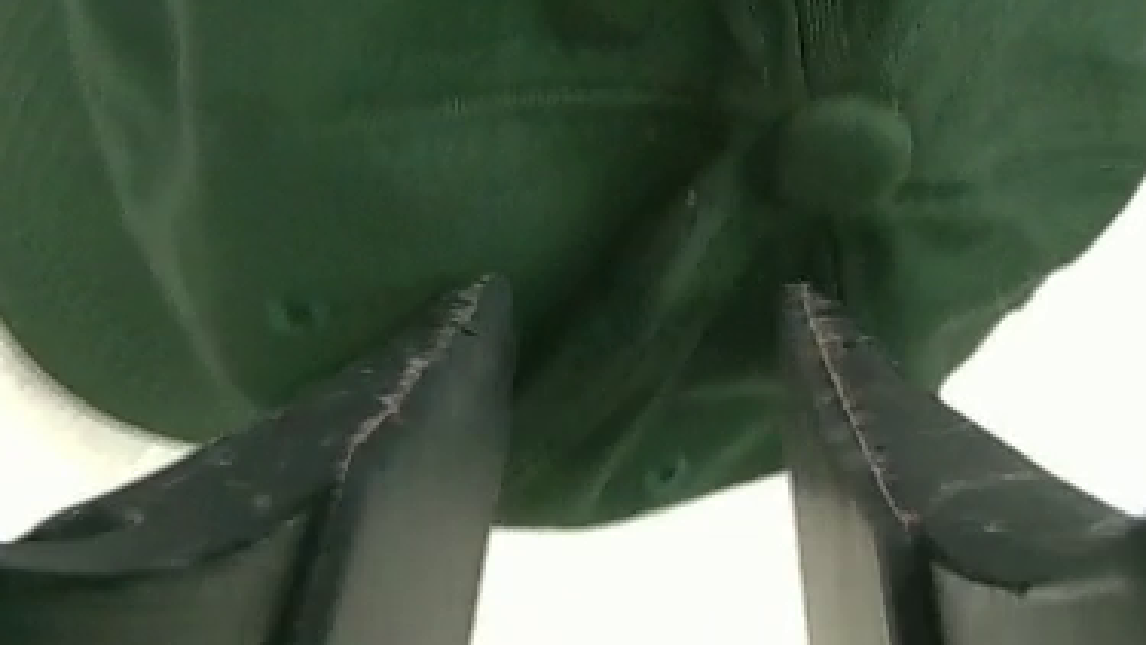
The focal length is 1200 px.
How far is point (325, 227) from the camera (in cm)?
14.8
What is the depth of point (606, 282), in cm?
15.3
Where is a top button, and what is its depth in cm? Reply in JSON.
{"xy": [841, 148], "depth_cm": 13.9}
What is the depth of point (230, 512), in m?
0.078
